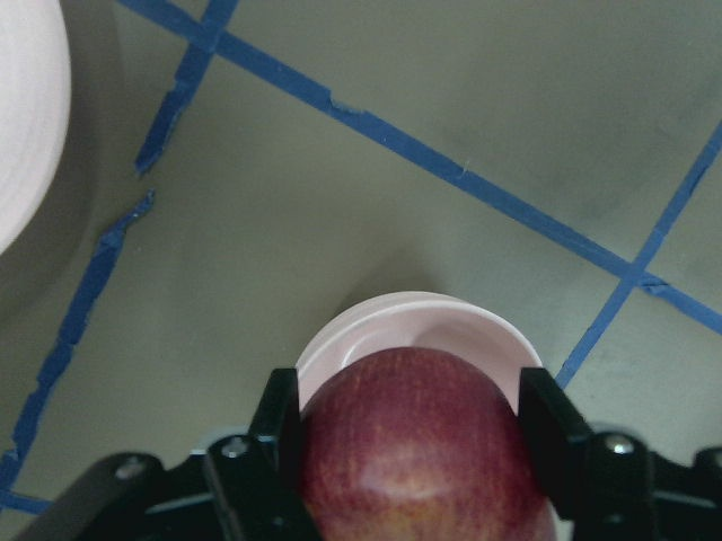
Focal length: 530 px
distance from the spot at pixel x=516, y=287 to the spot at pixel x=564, y=54 (millimeters) ... 115
foreground pick, the spot at pixel x=421, y=441 vs the spot at pixel x=200, y=111 ... spot at pixel x=421, y=441
true distance the spot at pixel x=264, y=406 to the spot at pixel x=33, y=491 (millimeters) ... 195
spatial distance the spot at pixel x=421, y=441 to the spot at pixel x=200, y=111 (millimeters) ... 161
the spot at pixel x=564, y=54 distance to camera (millimeters) ... 244
the spot at pixel x=33, y=491 z distance from camera (millimeters) ... 259
the spot at pixel x=580, y=196 z-depth (millimeters) ... 267
the spot at pixel x=516, y=287 distance from viewpoint (millimeters) ... 276
